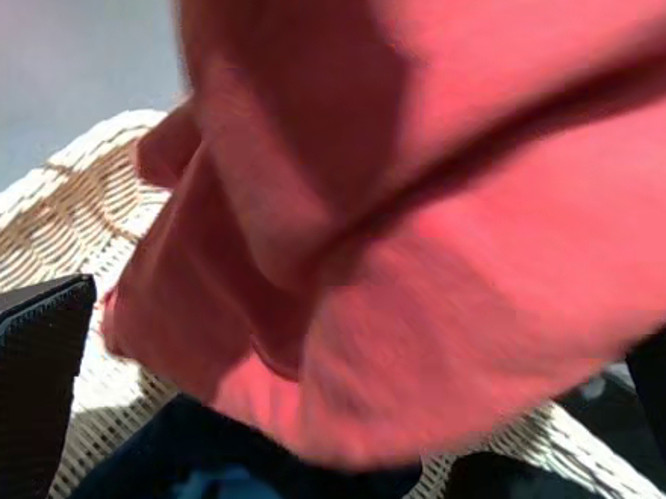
The surface at column 3, row 399 sits 7.6 cm from the camera.
Looking through the camera, the surface at column 61, row 301 is about 9.3 cm away.
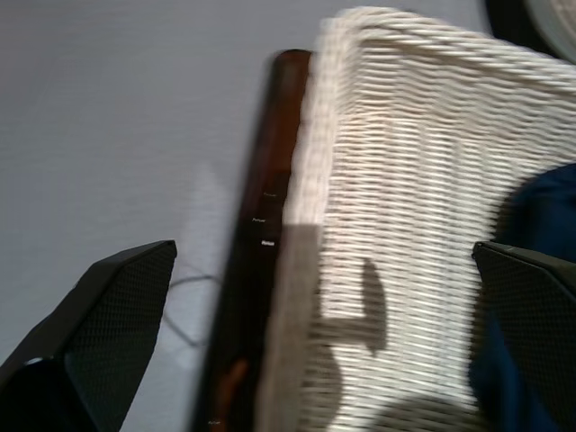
The surface at column 465, row 64 sits 20.9 cm from the camera.
Looking through the camera, the dark brown bar at column 260, row 235 is about 20.2 cm away.
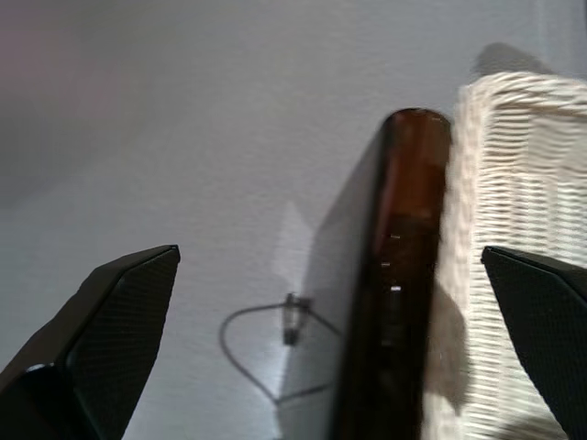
The surface at column 564, row 337 sits 6.9 cm from the camera.
Looking through the camera, the dark brown bar at column 404, row 266 is about 21.0 cm away.
